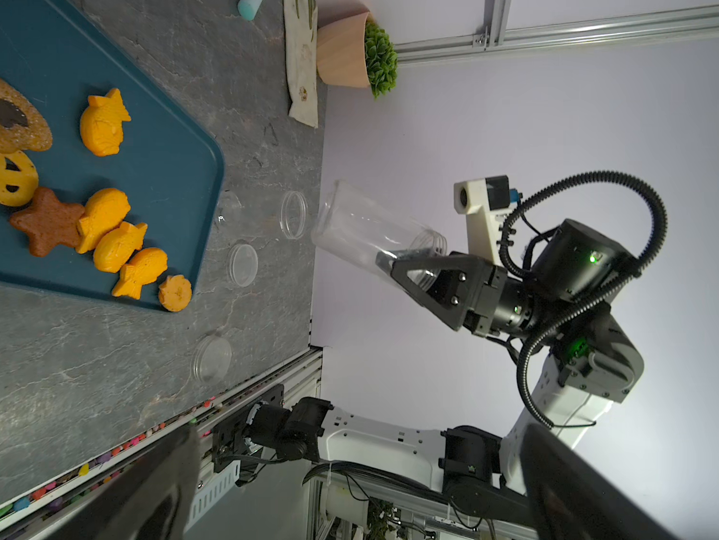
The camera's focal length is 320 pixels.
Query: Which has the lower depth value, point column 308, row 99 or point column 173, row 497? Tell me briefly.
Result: Going with point column 173, row 497.
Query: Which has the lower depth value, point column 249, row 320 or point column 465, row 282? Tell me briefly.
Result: Going with point column 465, row 282.
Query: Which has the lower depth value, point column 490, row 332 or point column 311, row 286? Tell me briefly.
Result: Going with point column 490, row 332.
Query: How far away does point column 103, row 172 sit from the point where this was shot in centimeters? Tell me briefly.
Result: About 30.0 centimetres from the camera.
